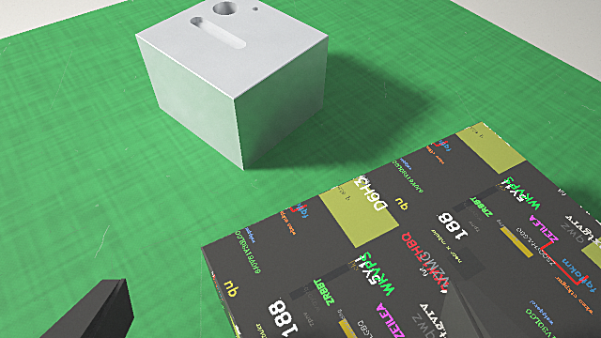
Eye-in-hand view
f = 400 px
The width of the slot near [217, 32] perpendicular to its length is 0.011 meters.
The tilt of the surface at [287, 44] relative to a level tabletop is 0°.
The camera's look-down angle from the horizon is 51°.
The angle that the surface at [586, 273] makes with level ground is 0°.
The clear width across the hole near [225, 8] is 0.020 meters.
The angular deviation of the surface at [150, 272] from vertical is 90°.
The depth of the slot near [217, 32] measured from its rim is 0.004 meters.
